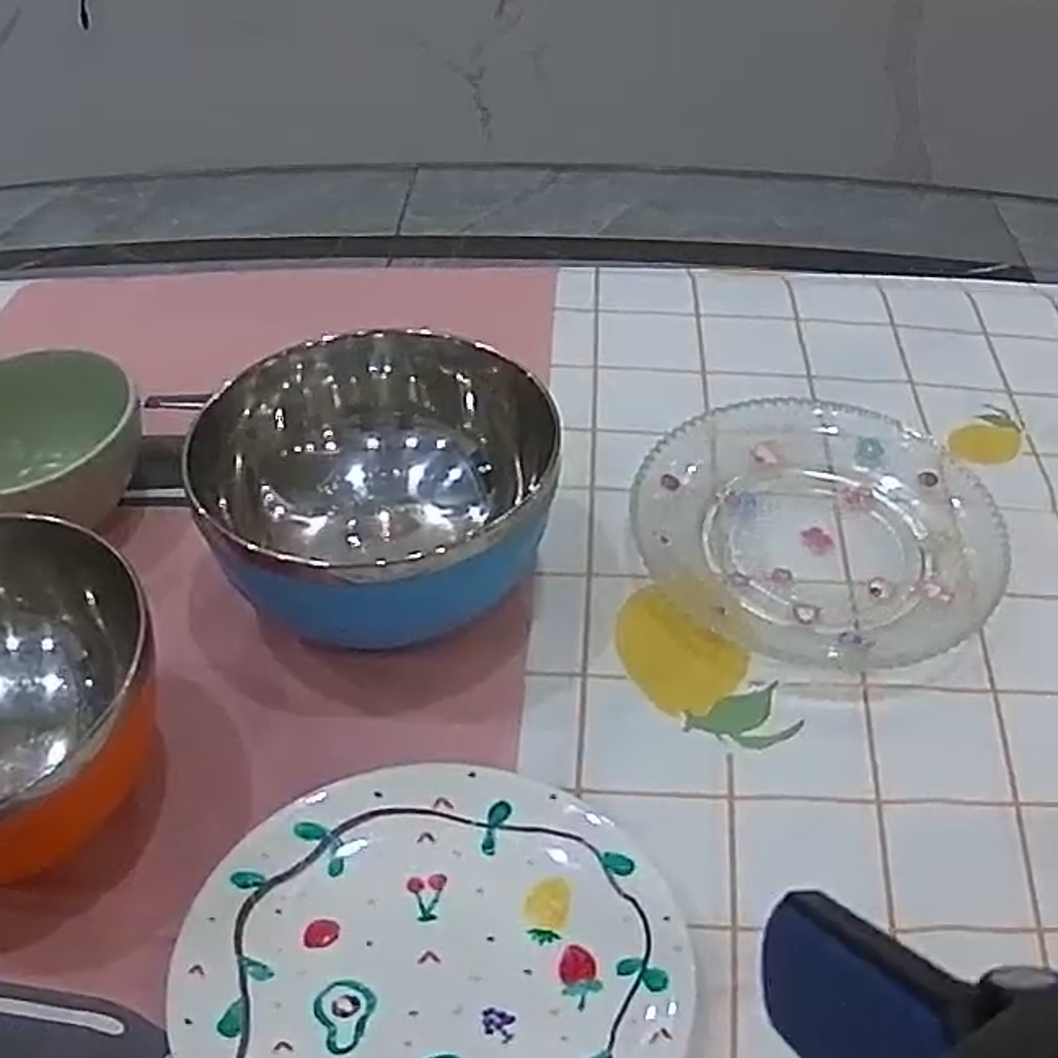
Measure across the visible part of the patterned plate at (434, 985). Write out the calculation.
Real span ≈ 15.2 cm
Opposite edges: (170, 978), (692, 978)
Span in pixels = 692 - 170 = 522 px
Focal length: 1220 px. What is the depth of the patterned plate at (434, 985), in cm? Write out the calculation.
Depth = focal length × real span / span in pixels = 1220 × 15.2 / 522 = 35.5 cm
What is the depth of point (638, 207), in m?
1.509
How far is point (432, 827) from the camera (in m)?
0.380
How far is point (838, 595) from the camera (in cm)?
43.8
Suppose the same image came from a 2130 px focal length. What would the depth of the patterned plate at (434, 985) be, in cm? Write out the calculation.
Depth = focal length × real span / span in pixels = 2130 × 15.2 / 522 = 62.0 cm
